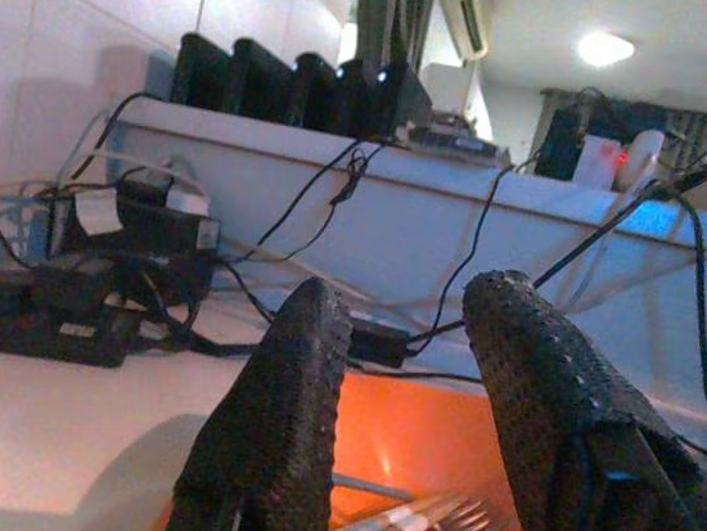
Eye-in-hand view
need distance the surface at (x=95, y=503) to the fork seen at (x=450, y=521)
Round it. ~0.18 m
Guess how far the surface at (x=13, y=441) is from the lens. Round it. ~0.29 m
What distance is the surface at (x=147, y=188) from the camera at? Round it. ~0.62 m
